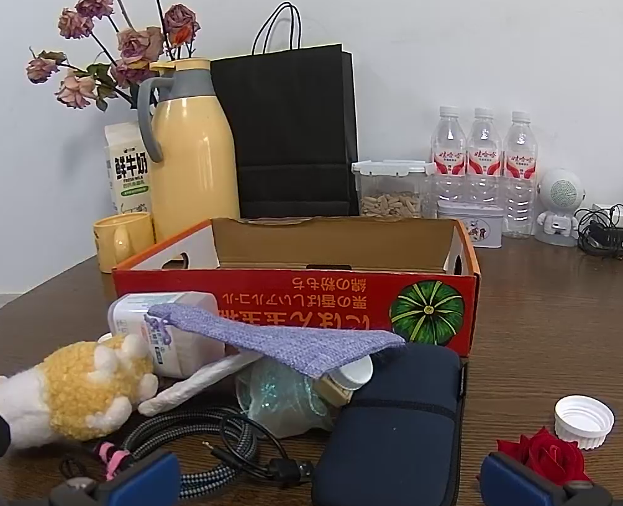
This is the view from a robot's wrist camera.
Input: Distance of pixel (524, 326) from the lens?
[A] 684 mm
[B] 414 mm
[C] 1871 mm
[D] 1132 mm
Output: B
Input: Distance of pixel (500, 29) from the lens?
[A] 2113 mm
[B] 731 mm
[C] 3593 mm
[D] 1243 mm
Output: B
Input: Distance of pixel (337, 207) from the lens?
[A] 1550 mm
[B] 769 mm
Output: B
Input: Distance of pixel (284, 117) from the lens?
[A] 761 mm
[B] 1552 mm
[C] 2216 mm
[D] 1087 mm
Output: A
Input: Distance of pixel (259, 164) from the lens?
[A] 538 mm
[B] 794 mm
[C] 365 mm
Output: B
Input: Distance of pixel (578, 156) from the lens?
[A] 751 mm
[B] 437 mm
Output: A
